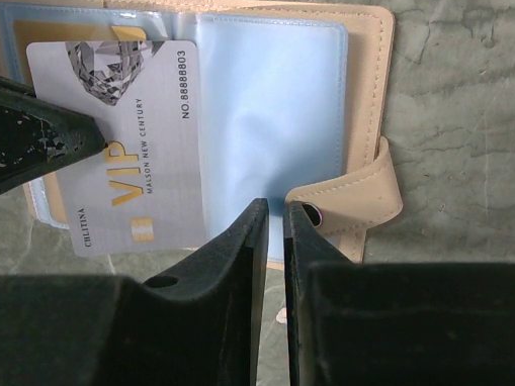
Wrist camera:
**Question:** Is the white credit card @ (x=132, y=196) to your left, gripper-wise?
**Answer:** Yes

